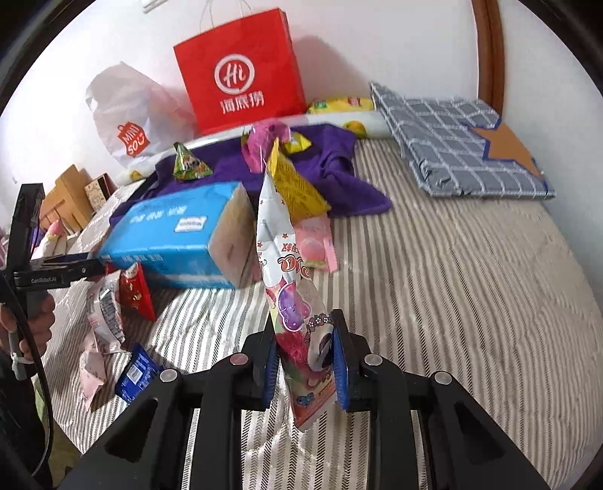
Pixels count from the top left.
From where the picture was taken, the surface at (x=480, y=174) is about 21.1 centimetres away.
In this image, the depth of the surface at (x=306, y=76) is roughly 41.4 centimetres.
The camera is separated from the surface at (x=123, y=285) by 15.7 centimetres.
The surface at (x=429, y=400) is at a depth of 5.7 centimetres.
The surface at (x=292, y=102) lies at roughly 36.3 centimetres from the camera.
The camera's distance to the surface at (x=154, y=117) comes out to 35.1 centimetres.
The camera depth at the surface at (x=494, y=176) is 20.8 centimetres.
In the real scene, the surface at (x=123, y=285) and the surface at (x=494, y=176) are separated by 42.2 centimetres, point to point.
